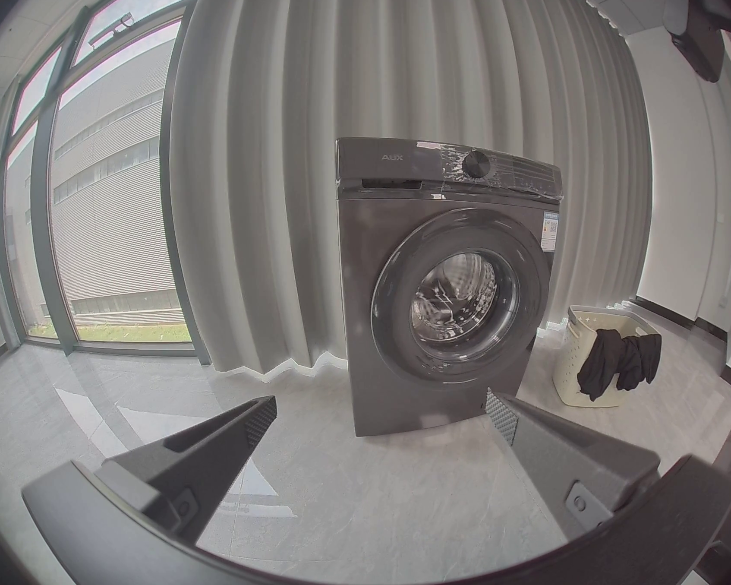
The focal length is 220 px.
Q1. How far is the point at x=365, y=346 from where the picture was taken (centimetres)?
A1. around 53.8 cm

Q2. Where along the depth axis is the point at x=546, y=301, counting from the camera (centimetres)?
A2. around 50.0 cm

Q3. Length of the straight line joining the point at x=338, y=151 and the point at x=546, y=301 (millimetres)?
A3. around 630 mm

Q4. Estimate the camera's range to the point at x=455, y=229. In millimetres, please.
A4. around 428 mm

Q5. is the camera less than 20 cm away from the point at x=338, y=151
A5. no

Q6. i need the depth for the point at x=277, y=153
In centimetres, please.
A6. around 68.8 cm

